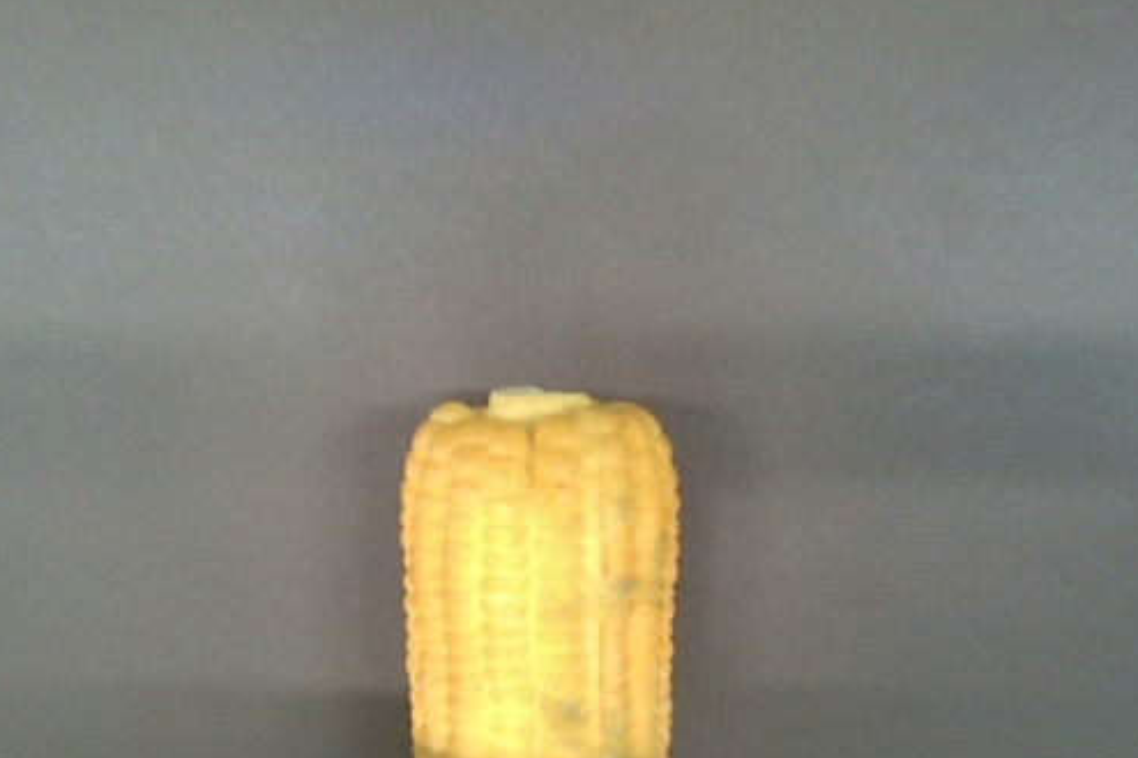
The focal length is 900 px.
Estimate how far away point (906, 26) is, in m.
0.17
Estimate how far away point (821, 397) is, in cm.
18.6
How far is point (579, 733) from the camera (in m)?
0.16
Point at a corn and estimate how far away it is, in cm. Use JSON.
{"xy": [540, 494], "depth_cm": 14.8}
